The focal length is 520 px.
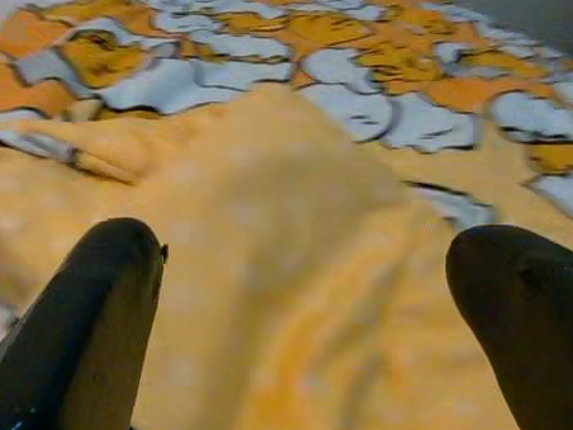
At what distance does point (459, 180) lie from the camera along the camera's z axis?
1.339 ft

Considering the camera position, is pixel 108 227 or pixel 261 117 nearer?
pixel 108 227

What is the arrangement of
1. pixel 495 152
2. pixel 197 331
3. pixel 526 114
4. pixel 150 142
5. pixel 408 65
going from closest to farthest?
pixel 197 331 → pixel 150 142 → pixel 495 152 → pixel 526 114 → pixel 408 65

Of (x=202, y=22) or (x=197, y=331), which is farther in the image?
(x=202, y=22)

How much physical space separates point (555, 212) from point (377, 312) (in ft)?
0.759

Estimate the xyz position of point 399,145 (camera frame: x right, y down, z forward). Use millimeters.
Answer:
(98, -60, 451)

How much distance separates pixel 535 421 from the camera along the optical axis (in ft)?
0.265

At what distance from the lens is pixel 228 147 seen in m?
0.231

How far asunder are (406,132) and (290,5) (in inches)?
18.14

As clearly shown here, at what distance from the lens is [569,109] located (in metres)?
0.568

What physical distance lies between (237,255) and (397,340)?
74 mm

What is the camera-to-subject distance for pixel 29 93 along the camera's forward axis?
0.449 m

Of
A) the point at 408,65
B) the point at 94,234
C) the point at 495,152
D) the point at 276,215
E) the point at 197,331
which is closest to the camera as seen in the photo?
the point at 94,234

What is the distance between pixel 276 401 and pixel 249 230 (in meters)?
0.068

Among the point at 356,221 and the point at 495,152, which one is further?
the point at 495,152

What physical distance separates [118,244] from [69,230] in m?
0.188

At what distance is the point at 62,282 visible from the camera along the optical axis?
2.88 inches

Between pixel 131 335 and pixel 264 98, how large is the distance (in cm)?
20.2

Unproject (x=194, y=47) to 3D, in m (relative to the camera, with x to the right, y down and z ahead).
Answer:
(-0.109, -0.198, 0.604)

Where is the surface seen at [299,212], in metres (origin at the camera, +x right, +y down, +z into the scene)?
(0.006, -0.001, 0.233)

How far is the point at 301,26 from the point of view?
74.6 cm

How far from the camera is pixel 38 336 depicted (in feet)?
0.205

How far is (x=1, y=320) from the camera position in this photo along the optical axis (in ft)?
0.817
